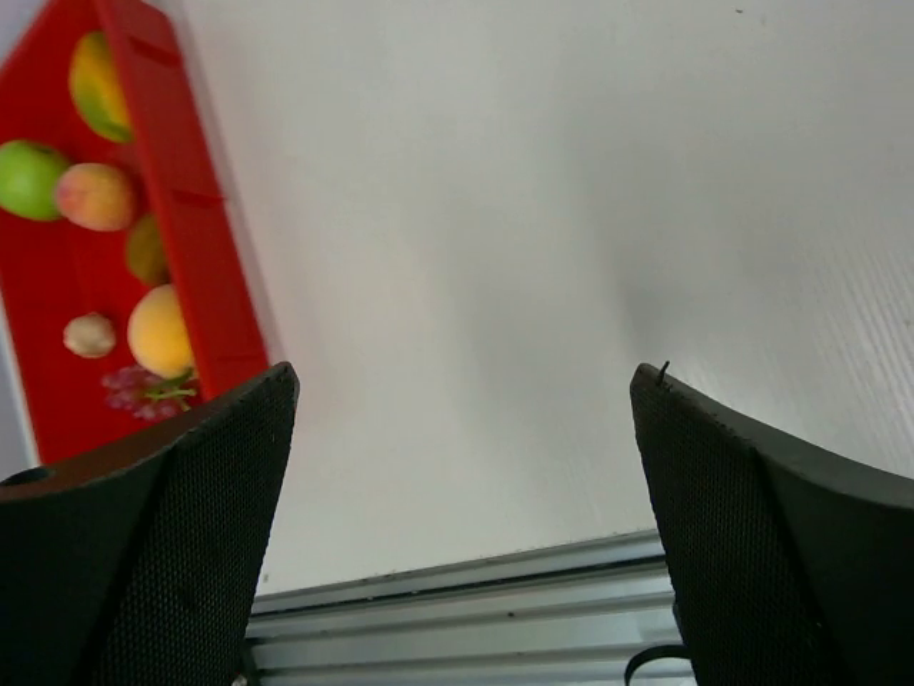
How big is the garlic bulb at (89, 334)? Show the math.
Real span ~ 4.7 cm
Opposite edges: (89, 313), (89, 358)
Apparent span = 358 - 313 = 45 px
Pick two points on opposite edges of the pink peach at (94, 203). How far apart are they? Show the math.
Real span ~ 6.4 cm
Opposite edges: (90, 229), (101, 165)
Apparent span = sqrt((101 - 90)**2 + (229 - 165)**2) = 65 px
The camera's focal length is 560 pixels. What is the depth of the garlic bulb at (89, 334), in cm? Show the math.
Distance = focal length * real span / apparent span = 560 * 4.7 / 45 = 58.5 cm
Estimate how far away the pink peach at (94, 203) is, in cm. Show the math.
Distance = focal length * real span / apparent span = 560 * 6.4 / 65 = 55.1 cm
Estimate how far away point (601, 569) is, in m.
0.37
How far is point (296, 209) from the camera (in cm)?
50.6
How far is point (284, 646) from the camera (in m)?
0.51
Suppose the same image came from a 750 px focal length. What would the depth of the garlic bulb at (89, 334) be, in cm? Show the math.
Distance = focal length * real span / apparent span = 750 * 4.7 / 45 = 78.3 cm
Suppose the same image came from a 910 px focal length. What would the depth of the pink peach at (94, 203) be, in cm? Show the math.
Distance = focal length * real span / apparent span = 910 * 6.4 / 65 = 89.6 cm
